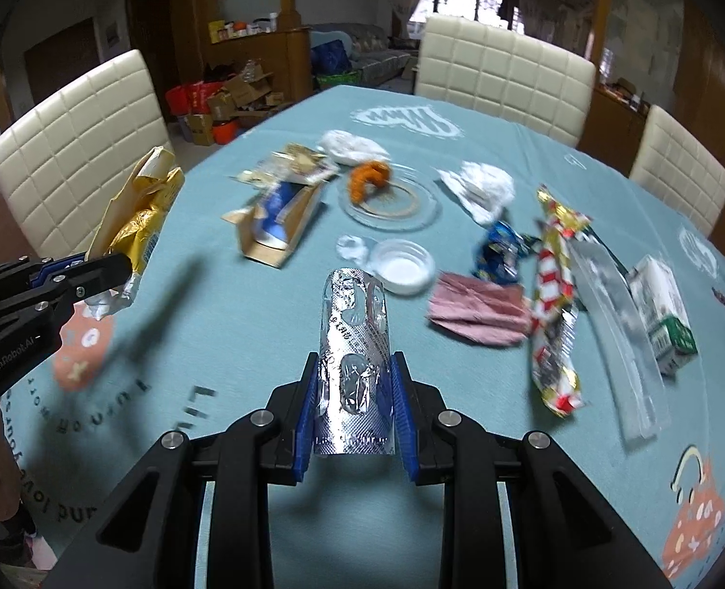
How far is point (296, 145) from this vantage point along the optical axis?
0.798 feet

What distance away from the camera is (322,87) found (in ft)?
6.79

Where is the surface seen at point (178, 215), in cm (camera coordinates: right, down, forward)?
(-17.6, -7.6, 23.9)

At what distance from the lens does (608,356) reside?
0.531 feet

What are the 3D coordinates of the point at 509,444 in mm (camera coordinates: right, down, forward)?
(42, 42, 69)

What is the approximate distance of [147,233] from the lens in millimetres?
136

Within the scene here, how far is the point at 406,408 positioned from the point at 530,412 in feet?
0.36

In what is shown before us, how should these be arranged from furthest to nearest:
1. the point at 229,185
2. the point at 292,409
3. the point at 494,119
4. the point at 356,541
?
the point at 494,119
the point at 229,185
the point at 356,541
the point at 292,409

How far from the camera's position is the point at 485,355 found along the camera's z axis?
0.17 m

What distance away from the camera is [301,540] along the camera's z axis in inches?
4.00

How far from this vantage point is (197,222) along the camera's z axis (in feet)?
0.76

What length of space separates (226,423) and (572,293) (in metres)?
0.21

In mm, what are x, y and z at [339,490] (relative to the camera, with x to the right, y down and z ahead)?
(-10, 93, 119)

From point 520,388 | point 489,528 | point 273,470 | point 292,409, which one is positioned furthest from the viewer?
point 520,388

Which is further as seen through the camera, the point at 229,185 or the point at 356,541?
the point at 229,185

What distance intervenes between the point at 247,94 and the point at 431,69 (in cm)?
183.0

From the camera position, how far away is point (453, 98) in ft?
1.76

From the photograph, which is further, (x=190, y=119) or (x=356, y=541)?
(x=190, y=119)

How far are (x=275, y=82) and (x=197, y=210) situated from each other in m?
2.23

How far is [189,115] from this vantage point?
1.83 metres

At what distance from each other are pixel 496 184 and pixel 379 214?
108mm

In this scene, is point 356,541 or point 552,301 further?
point 552,301

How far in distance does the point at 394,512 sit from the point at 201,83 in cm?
264.5
